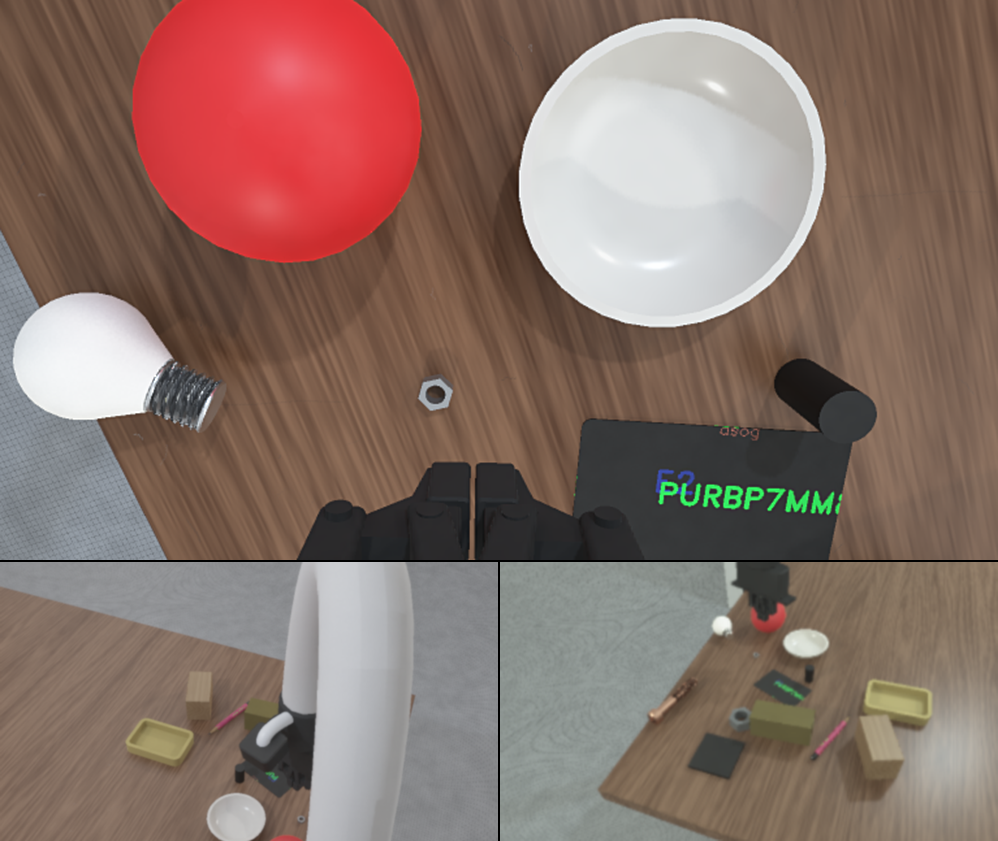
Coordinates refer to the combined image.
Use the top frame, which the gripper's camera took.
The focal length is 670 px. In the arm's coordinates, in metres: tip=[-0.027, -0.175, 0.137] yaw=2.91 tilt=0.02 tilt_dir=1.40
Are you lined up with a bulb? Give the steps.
Bulb: pixel (108, 365)
Where the gripper would land: (474, 363)
Offset right in the image ≈ -0.100 m
Offset up in the image ≈ 0.008 m
Image right, in the arm's axes = (cos(yaw), sin(yaw)) = (cos(2.91), sin(2.91)) = (-0.973, 0.230)
Image up, in the arm's axes = (-sin(yaw), cos(yaw)) = (-0.230, -0.973)
Move = offset right × image right + offset up × image up = -0.100 × (-0.973, 0.230) + 0.008 × (-0.230, -0.973) = (0.095, -0.031) m
New position = tip + move = (-0.027, -0.175) + (0.095, -0.031) = (0.068, -0.206) m
Length of the move = √(0.095² + (-0.031)²) = 0.100 m
Lined up (within 0.02 m)? 0.100 ≥ 0.02, so no
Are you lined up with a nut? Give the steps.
Nut: pixel (431, 401)
Where the gripper would land: (474, 363)
Offset right in the image ≈ -0.014 m
Offset up in the image ≈ -0.011 m
Image right, in the arm's axes = (cos(yaw), sin(yaw)) = (cos(2.91), sin(2.91)) = (-0.973, 0.230)
Image up, in the arm's axes = (-sin(yaw), cos(yaw)) = (-0.230, -0.973)
Move = offset right × image right + offset up × image up = -0.014 × (-0.973, 0.230) + (-0.011) × (-0.230, -0.973) = (0.016, 0.007) m
New position = tip + move = (-0.027, -0.175) + (0.016, 0.007) = (-0.011, -0.168) m
Length of the move = √(0.016² + 0.007²) = 0.017 m
Lined up (within 0.02 m)? 0.017 < 0.02, so yes
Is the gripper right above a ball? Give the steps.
Ball: pixel (277, 123)
Where the gripper would land: (474, 363)
Offset right in the image ≈ -0.039 m
Offset up in the image ≈ 0.071 m
Image right, in the arm's axes = (cos(yaw), sin(yaw)) = (cos(2.91), sin(2.91)) = (-0.973, 0.230)
Image up, in the arm's axes = (-sin(yaw), cos(yaw)) = (-0.230, -0.973)
Move = offset right × image right + offset up × image up = -0.039 × (-0.973, 0.230) + 0.071 × (-0.230, -0.973) = (0.022, -0.078) m
New position = tip + move = (-0.027, -0.175) + (0.022, -0.078) = (-0.005, -0.253) m
Length of the move = √(0.022² + (-0.078)²) = 0.081 m
Lined up (within 0.02 m)? 0.081 ≥ 0.02, so no
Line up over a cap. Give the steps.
Cap: pixel (826, 401)
Where the gripper would land: (474, 363)
Offset right in the image ≈ 0.096 m
Offset up in the image ≈ 0.000 m
Image right, in the arm's axes = (cos(yaw), sin(yaw)) = (cos(2.91), sin(2.91)) = (-0.973, 0.230)
Image up, in the arm's axes = (-sin(yaw), cos(yaw)) = (-0.230, -0.973)
Move = offset right × image right + offset up × image up = 0.096 × (-0.973, 0.230) + 0.000 × (-0.230, -0.973) = (-0.093, 0.022) m
New position = tip + move = (-0.027, -0.175) + (-0.093, 0.022) = (-0.120, -0.153) m
Length of the move = √((-0.093)² + 0.022²) = 0.096 m
Lined up to begin with (within 0.02 m)? 0.096 ≥ 0.02, so no
